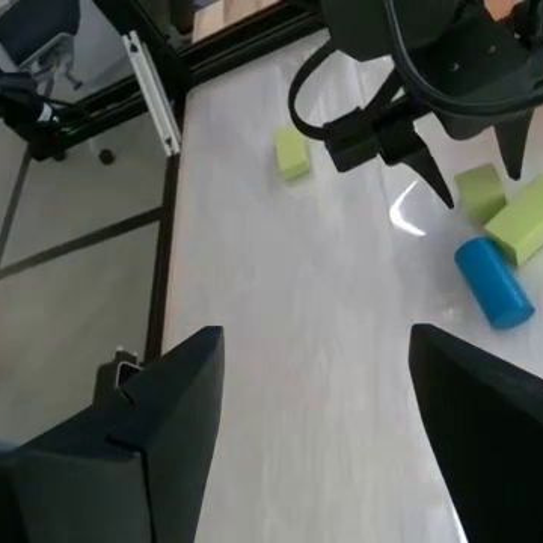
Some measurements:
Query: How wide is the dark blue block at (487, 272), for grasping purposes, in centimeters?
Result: Looks like 2.9 centimeters.
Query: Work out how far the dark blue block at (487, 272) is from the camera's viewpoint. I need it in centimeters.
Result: I'd estimate 33.8 centimeters.
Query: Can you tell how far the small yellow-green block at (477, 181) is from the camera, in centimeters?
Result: Depth: 37.2 centimeters.
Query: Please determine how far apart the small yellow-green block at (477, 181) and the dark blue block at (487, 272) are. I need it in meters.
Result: About 0.077 meters apart.
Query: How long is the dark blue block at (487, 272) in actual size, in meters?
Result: Estimated 0.065 meters.
